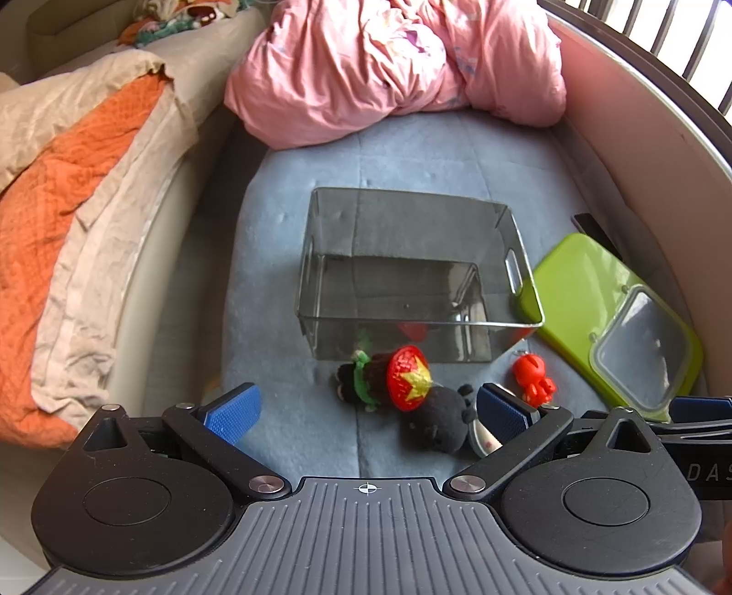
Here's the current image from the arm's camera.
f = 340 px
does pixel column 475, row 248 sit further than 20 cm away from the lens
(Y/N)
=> Y.
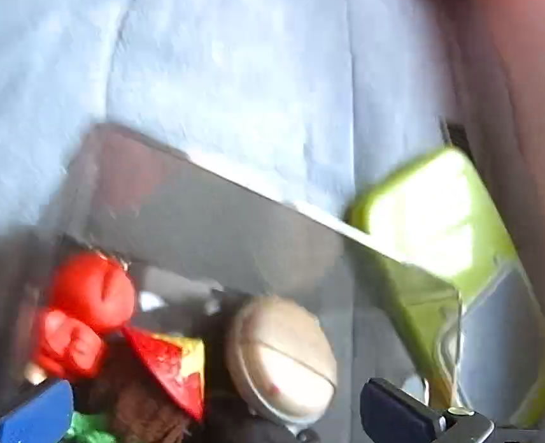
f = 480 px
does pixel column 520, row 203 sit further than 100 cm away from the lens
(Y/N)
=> N.
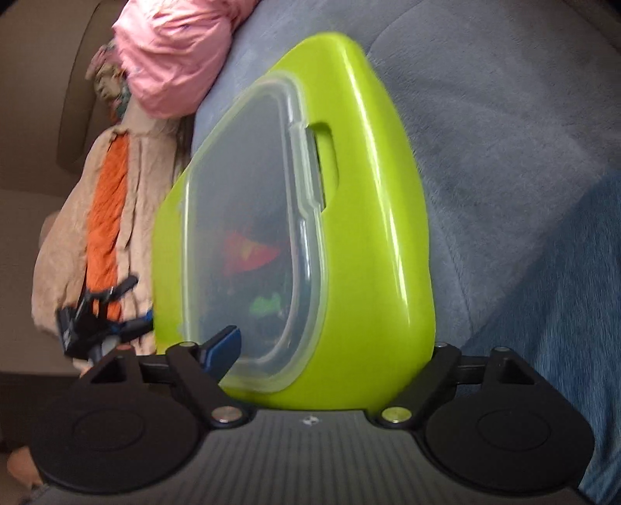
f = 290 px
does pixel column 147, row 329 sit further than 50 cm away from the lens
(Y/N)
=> N.
